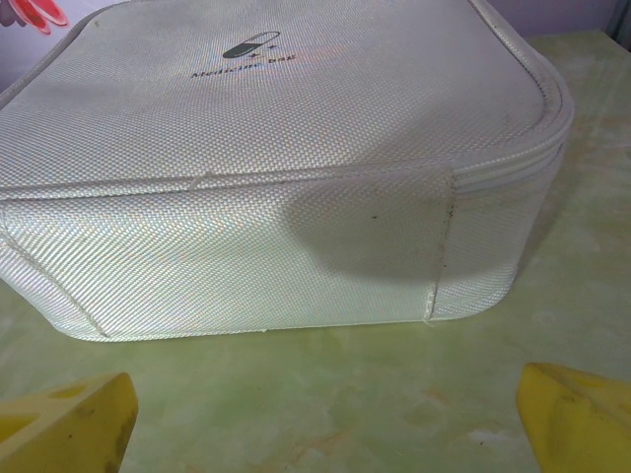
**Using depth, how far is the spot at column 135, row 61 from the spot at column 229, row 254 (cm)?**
~13.3 centimetres

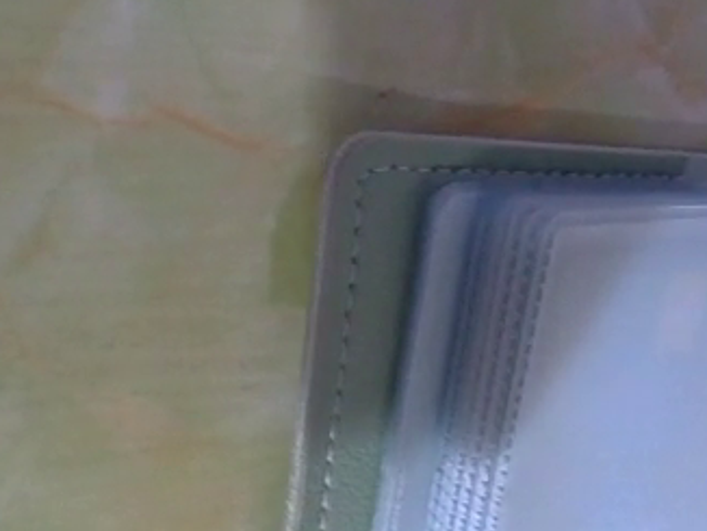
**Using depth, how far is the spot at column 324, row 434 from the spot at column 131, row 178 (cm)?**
~3.6 centimetres

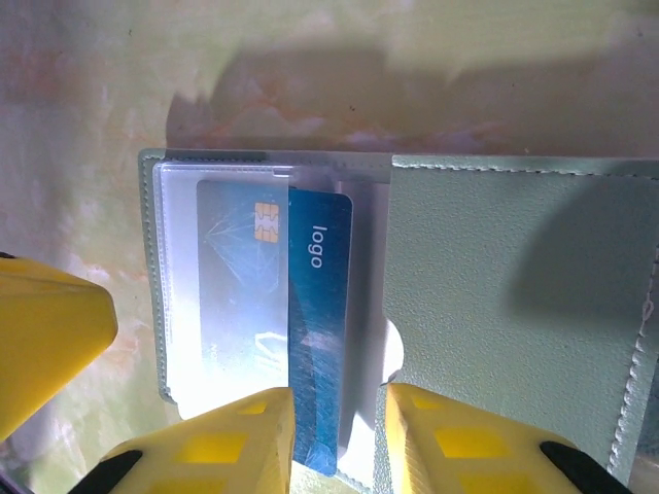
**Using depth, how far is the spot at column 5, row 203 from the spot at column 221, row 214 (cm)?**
~19.0 centimetres

